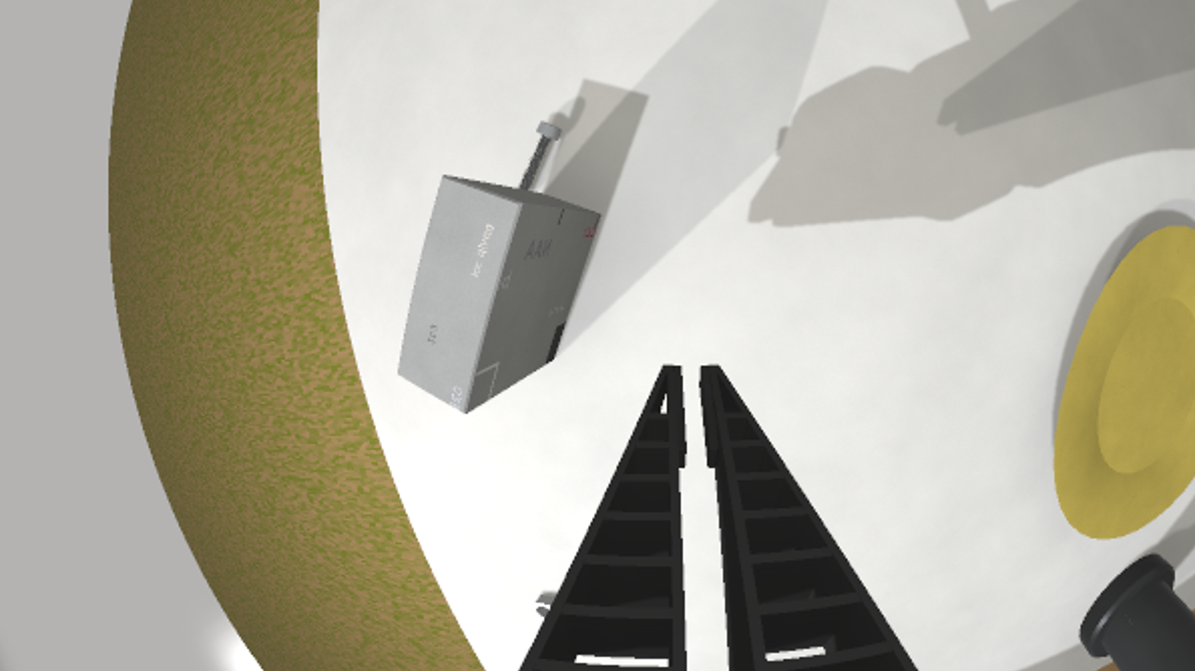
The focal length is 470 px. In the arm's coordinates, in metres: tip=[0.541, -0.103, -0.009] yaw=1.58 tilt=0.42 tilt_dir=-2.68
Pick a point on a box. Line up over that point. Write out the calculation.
Box: at (493, 288)
Spot straight below the gripper: (711, 326)
Error right in the image ≈ -0.062 m
Error up in the image ≈ 0.024 m
Image right, in the arm's axes = (cos(yaw), sin(yaw)) = (cos(1.58), sin(1.58)) = (-0.009, 1.000)
Image up, in the arm's axes = (-sin(yaw), cos(yaw)) = (-1.000, -0.009)
Move = error right × image right + error up × image up = -0.062 × (-0.009, 1.000) + 0.024 × (-1.000, -0.009) = (-0.023, -0.062) m
Target = tip + move = (0.541, -0.103) + (-0.023, -0.062) = (0.518, -0.165) m
Length of the move = √((-0.023)² + (-0.062)²) = 0.066 m
Lined up before the move (within 0.02 m)? 0.066 ≥ 0.02, so no
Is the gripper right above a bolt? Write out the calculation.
Bolt: at (539, 151)
Spot straight below the gripper: (711, 326)
Error right in the image ≈ -0.080 m
Error up in the image ≈ 0.080 m
Image right, in the arm's axes = (cos(yaw), sin(yaw)) = (cos(1.58), sin(1.58)) = (-0.009, 1.000)
Image up, in the arm's axes = (-sin(yaw), cos(yaw)) = (-1.000, -0.009)
Move = error right × image right + error up × image up = -0.080 × (-0.009, 1.000) + 0.080 × (-1.000, -0.009) = (-0.079, -0.081) m
Target = tip + move = (0.541, -0.103) + (-0.079, -0.081) = (0.462, -0.184) m
Length of the move = √((-0.079)² + (-0.081)²) = 0.113 m
Lined up (within 0.02 m)? 0.113 ≥ 0.02, so no
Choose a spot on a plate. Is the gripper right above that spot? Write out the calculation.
Plate: at (1135, 384)
Spot straight below the gripper: (711, 326)
Error right in the image ≈ 0.252 m
Error up in the image ≈ -0.029 m
Image right, in the arm's axes = (cos(yaw), sin(yaw)) = (cos(1.58), sin(1.58)) = (-0.009, 1.000)
Image up, in the arm's axes = (-sin(yaw), cos(yaw)) = (-1.000, -0.009)
Move = error right × image right + error up × image up = 0.252 × (-0.009, 1.000) + (-0.029) × (-1.000, -0.009) = (0.027, 0.252) m
Target = tip + move = (0.541, -0.103) + (0.027, 0.252) = (0.568, 0.149) m
Length of the move = √(0.027² + 0.252²) = 0.253 m
Lined up (within 0.02 m)? 0.253 ≥ 0.02, so no
